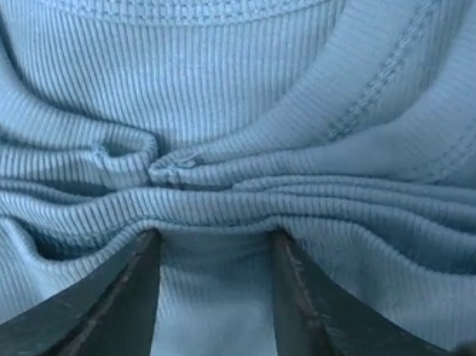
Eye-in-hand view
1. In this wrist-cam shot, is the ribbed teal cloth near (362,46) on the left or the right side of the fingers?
Right.
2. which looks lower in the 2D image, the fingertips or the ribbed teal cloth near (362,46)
The fingertips.
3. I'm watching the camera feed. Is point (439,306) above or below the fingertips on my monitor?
Below.
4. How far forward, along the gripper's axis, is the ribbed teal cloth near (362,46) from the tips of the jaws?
2.3 cm.
